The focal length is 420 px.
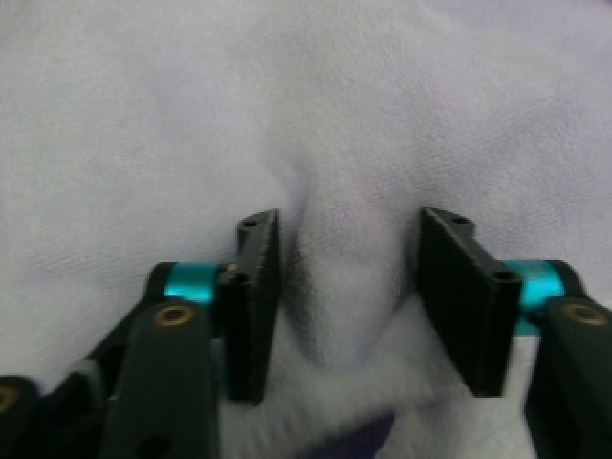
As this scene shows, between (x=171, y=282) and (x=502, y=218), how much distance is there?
0.303 feet

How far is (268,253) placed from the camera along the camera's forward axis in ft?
0.294

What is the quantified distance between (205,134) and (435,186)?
0.275 ft

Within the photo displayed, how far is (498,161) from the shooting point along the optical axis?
0.125 m

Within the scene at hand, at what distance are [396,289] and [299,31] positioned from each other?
0.111 meters

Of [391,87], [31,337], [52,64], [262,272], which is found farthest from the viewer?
[52,64]

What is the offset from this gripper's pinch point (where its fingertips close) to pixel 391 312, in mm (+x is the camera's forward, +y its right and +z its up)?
(4, 15, -17)

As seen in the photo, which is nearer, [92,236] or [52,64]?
[92,236]

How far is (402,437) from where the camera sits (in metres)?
0.106

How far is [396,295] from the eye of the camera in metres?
0.118

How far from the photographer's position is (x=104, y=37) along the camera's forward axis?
17.5cm

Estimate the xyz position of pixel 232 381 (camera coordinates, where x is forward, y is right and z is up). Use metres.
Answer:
(0.078, -0.014, -0.029)

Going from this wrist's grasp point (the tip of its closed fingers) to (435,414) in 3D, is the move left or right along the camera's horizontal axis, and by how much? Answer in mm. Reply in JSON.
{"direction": "right", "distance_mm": 22}

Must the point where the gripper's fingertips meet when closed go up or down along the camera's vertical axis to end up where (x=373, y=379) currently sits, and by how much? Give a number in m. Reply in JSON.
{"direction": "down", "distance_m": 0.031}

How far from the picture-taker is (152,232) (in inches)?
5.13

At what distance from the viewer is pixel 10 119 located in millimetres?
159

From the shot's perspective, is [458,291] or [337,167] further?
[337,167]

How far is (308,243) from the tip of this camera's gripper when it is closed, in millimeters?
11

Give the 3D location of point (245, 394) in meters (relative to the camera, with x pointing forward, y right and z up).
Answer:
(0.079, -0.011, -0.031)

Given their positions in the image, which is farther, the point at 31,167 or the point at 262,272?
the point at 31,167

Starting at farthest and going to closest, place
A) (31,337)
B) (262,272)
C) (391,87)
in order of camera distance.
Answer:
(391,87), (31,337), (262,272)

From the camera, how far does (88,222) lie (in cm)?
13.1

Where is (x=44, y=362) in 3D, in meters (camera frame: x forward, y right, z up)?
(0.111, -0.070, -0.036)

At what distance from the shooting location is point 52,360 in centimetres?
11.1

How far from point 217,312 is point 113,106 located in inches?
4.78

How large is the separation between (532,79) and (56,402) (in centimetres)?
15.3

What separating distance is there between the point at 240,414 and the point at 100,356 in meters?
0.040
